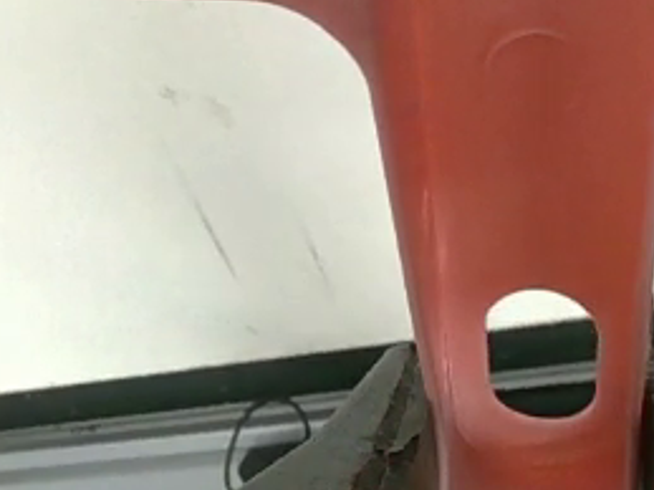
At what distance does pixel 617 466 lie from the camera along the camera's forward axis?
0.386ft

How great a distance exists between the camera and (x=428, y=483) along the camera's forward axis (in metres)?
0.107

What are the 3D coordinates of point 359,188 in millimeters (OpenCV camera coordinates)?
(15, -21, 422)

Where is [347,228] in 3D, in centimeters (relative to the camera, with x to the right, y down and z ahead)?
(1.0, -0.6, 43.4)

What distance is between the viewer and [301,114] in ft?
1.360

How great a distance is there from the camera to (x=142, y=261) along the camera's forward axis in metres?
0.487

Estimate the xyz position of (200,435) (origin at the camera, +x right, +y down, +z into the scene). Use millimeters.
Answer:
(-55, 90, 535)

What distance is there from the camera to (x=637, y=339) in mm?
107

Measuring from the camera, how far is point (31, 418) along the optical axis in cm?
58.9

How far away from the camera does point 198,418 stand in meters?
0.530

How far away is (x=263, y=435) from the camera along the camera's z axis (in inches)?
20.39

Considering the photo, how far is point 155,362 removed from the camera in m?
0.518
